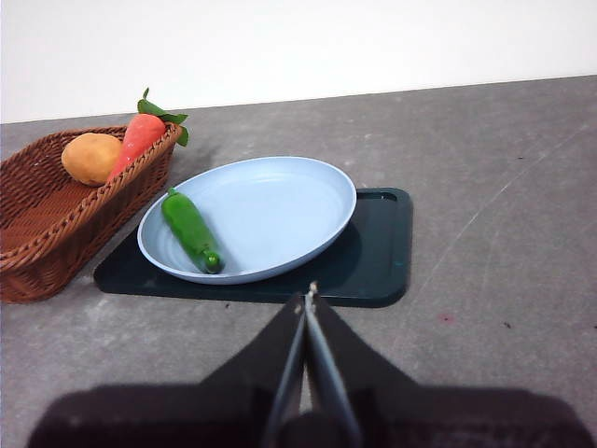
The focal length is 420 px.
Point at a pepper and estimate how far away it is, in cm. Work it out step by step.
Pixel: (191, 231)
Edges: (178, 240), (205, 223)
Size in the image = sqrt((205 - 178)^2 + (240 - 223)^2) = 32 px
Physical size: about 2.7 cm
Depth = focal length * physical size / size in the image = 420 * 2.7 / 32 = 35.4 cm
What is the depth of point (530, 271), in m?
0.31
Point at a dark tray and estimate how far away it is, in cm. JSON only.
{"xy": [378, 253], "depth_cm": 34.6}
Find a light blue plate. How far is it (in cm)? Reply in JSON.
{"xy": [308, 200], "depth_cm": 42.1}
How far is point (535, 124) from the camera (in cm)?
52.0
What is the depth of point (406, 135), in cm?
55.0
